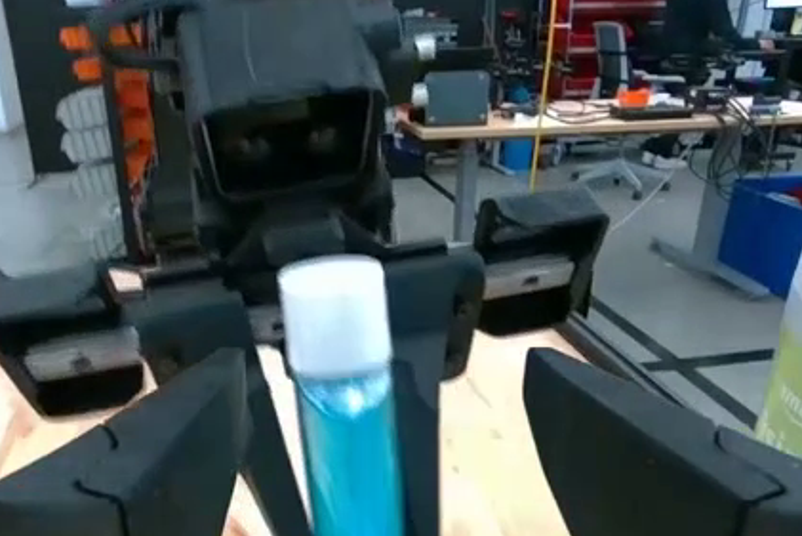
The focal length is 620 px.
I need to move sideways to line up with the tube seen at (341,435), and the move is 0.7 cm left.
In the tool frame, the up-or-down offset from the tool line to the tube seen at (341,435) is 2.3 cm down.
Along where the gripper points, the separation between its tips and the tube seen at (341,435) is 1.3 cm.
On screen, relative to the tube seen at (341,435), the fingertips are higher.
